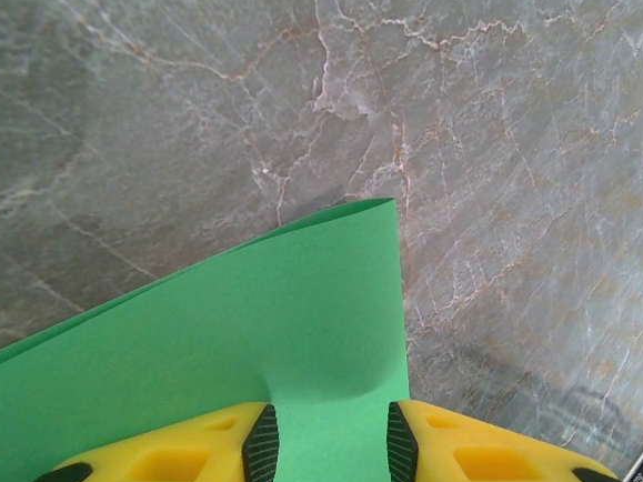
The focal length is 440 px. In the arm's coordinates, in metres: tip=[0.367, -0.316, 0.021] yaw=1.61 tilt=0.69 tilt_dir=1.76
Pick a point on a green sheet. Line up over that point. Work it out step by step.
Green sheet: pixel (288, 319)
Where the gripper would land: (312, 404)
Gap right in the picture ≈ -0.006 m
Gap up in the picture ≈ 0.024 m
Picture right, in the arm's axes = (cos(yaw), sin(yaw)) = (cos(1.61), sin(1.61)) = (-0.039, 0.999)
Picture up, in the arm's axes = (-sin(yaw), cos(yaw)) = (-0.999, -0.039)
Move = gap right · picture right + gap up · picture up = -0.006 · (-0.039, 0.999) + 0.024 · (-0.999, -0.039) = (-0.024, -0.007) m
Goal = tip + move = (0.367, -0.316) + (-0.024, -0.007) = (0.343, -0.323) m
Distance to move = √((-0.024)² + (-0.007)²) = 0.025 m
Already lined up (within 0.02 m)? 0.025 ≥ 0.02, so no
